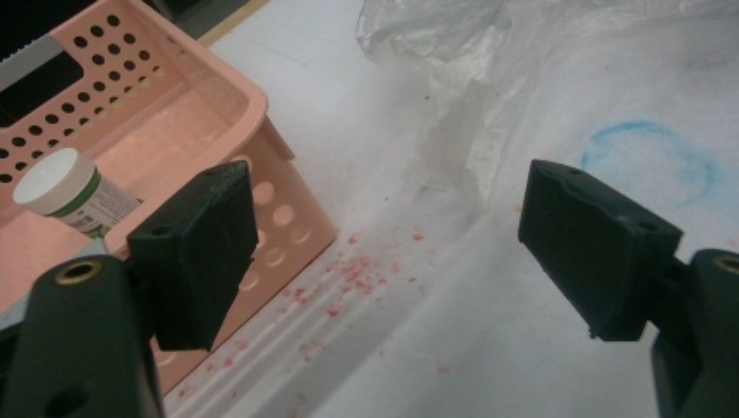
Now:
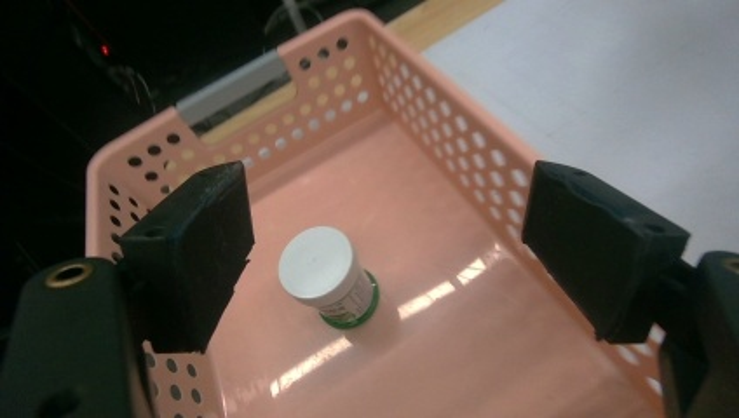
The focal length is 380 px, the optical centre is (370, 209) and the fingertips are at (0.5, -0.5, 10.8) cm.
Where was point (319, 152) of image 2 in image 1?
[133, 124]
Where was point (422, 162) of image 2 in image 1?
[219, 121]
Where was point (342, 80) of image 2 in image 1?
[128, 55]
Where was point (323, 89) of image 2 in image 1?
[111, 65]
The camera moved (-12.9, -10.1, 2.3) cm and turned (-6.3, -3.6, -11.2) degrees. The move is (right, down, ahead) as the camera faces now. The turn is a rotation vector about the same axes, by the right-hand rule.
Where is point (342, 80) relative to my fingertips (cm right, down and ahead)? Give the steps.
In image 1: (128, 55)
Lens distortion: small
With the camera's turn undone = (128, 55) rotated by (6.3, 3.6, 11.2) degrees = (186, -33)
Parallax in x = 186 - 342 = -156 px
Pixels from centre = 186 - 370 = -184 px
Depth = (focal length · move right - pixels from centre · move ahead) / parallax = (380 · (-12.9) - (-184) · 2.3) / (-156) = (-4902 - (-423.2)) / (-156) = -4478.8 / (-156) = 28.7 cm
Right of the camera = (x - centre x) · depth / focal length = (342 - 370) · 28.7 / 380 = -2.1 cm
Down from the camera = (y - centre y) · depth / focal length = (80 - 209) · 28.7 / 380 = -9.7 cm
From the fingertips = (right, down, depth) - fingertips = (-2.1, -9.7, 28.7) - (0.5, -0.5, 10.8) = (-2.6, -9.2, 17.9) cm
If I closed now, would that point be between the fingertips? no
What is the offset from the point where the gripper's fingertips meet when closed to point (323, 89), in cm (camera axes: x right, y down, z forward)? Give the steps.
In image 1: (111, 65)
Lens distortion: small
With the camera's turn undone = (111, 65) rotated by (6.3, 3.6, 11.2) degrees = (168, -25)
Parallax in x = 168 - 323 = -155 px
Pixels from centre = 168 - 370 = -202 px
Depth = (focal length · move right - pixels from centre · move ahead) / parallax = (380 · (-12.9) - (-202) · 2.3) / (-155) = (-4902 - (-464.6)) / (-155) = -4437.4 / (-155) = 28.6 cm
Right of the camera = (x - centre x) · depth / focal length = (323 - 370) · 28.6 / 380 = -3.5 cm
Down from the camera = (y - centre y) · depth / focal length = (89 - 209) · 28.6 / 380 = -9.0 cm
From the fingertips = (right, down, depth) - fingertips = (-3.5, -9.0, 28.6) - (0.5, -0.5, 10.8) = (-4.0, -8.5, 17.8) cm
If I closed now, would that point be between the fingertips? no
